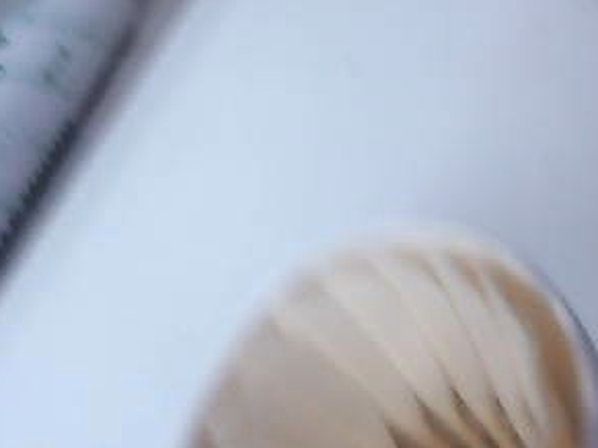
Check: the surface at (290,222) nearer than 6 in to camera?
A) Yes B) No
B

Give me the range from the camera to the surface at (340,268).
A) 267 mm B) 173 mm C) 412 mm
B

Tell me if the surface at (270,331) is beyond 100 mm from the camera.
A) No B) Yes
B

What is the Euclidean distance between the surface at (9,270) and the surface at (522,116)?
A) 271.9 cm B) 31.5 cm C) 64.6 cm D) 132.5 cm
B

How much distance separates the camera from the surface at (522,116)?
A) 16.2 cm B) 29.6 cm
B

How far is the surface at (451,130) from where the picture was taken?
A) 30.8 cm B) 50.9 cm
A

